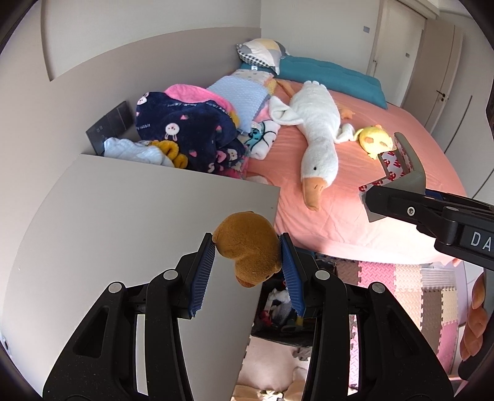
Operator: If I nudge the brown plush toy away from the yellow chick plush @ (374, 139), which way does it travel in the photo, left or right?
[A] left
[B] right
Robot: A
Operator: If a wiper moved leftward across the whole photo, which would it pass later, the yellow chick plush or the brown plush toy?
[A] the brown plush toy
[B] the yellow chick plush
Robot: A
